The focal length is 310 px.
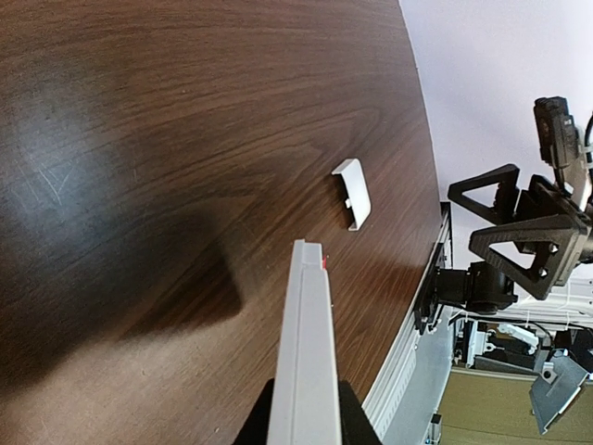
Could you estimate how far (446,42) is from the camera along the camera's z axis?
1.590 feet

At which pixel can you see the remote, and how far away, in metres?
(304, 362), 0.073 metres

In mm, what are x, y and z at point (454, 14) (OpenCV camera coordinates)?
(284, -412, 446)

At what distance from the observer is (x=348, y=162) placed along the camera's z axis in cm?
25.8

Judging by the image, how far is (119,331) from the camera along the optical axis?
4.42 inches

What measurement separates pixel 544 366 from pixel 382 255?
80.7 centimetres

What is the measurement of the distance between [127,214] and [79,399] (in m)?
0.082

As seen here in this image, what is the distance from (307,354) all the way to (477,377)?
317.0 centimetres

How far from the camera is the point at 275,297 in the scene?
195mm

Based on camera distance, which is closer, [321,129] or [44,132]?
[44,132]

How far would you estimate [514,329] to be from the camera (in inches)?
41.85

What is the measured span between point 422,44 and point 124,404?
677mm

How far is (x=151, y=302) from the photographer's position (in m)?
0.126

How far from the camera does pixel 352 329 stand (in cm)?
28.4

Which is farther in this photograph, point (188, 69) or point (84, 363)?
point (188, 69)

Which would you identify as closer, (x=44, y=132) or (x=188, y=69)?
(x=44, y=132)

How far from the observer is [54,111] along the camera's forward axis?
0.087m

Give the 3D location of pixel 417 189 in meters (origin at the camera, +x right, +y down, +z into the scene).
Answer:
(0.173, -0.065, 0.456)
